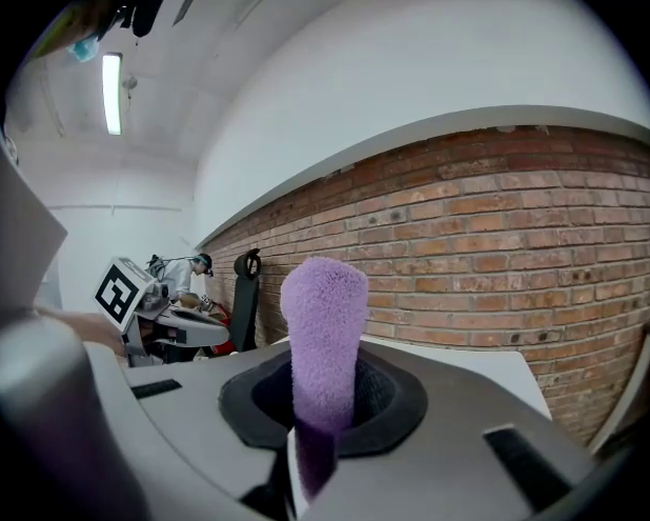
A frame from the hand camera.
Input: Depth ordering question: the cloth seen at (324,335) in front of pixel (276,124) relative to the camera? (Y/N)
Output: Y
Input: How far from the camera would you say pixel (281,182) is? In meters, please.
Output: That's 0.67 m.
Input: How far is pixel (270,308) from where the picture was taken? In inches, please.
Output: Close to 40 in.
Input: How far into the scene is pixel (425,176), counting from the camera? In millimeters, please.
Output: It's about 438 mm away.
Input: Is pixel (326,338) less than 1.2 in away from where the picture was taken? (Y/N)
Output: N
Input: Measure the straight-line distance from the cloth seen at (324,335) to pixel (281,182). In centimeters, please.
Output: It comes to 75 cm.
